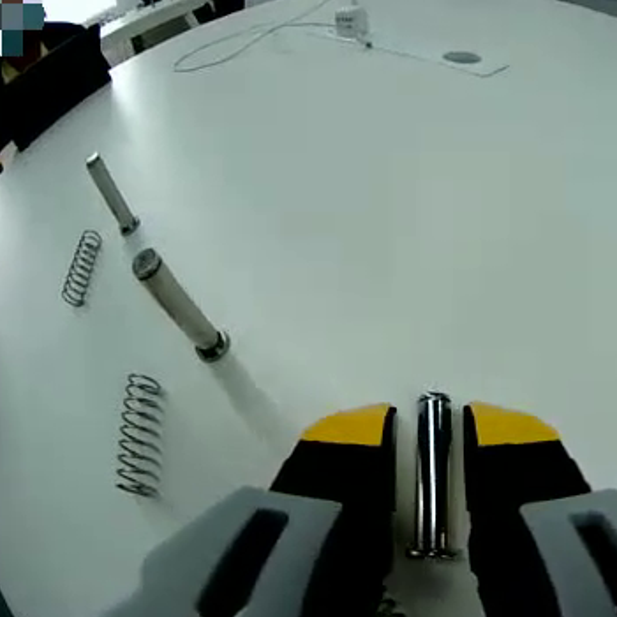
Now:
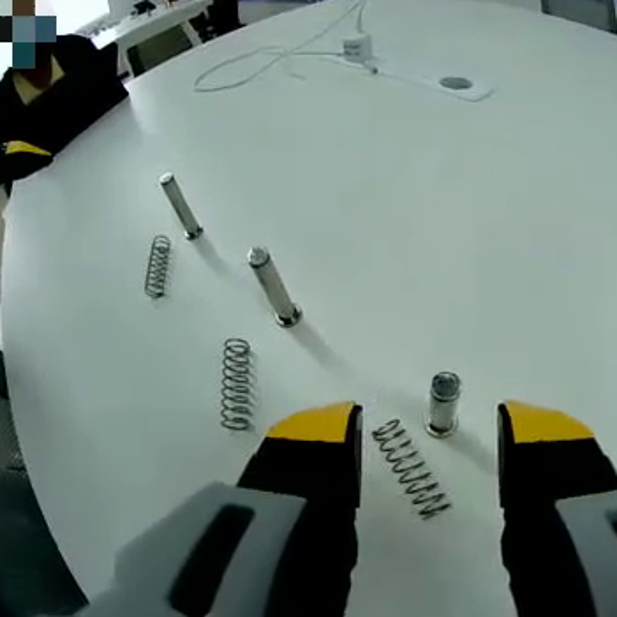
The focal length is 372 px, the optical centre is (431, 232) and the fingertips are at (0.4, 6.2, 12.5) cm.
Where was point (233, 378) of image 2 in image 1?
[135, 424]
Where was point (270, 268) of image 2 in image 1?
[169, 284]
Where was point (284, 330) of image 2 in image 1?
[204, 364]
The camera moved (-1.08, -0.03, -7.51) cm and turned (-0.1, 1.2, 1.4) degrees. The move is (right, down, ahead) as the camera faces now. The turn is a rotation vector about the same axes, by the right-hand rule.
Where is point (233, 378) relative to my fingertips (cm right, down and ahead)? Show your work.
In image 1: (135, 424)
Lens distortion: too large to triangulate
Depth ≈ 17.8 cm
Right of the camera ≈ -11.3 cm
Down from the camera ≈ 8.3 cm
From the fingertips = (right, down, depth) − fingertips = (-11.3, 8.3, 17.8) − (0.4, 6.2, 12.5) = (-11.7, 2.1, 5.3) cm
Would the fingertips close on that exact spot? no
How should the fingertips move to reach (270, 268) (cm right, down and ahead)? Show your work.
In image 1: (169, 284)
Lens distortion: too large to triangulate
Depth ≈ 17.3 cm
Right of the camera ≈ -8.1 cm
Down from the camera ≈ 1.8 cm
From the fingertips = (right, down, depth) − fingertips = (-8.1, 1.8, 17.3) − (0.4, 6.2, 12.5) = (-8.5, -4.4, 4.8) cm
Would the fingertips close on that exact spot? no
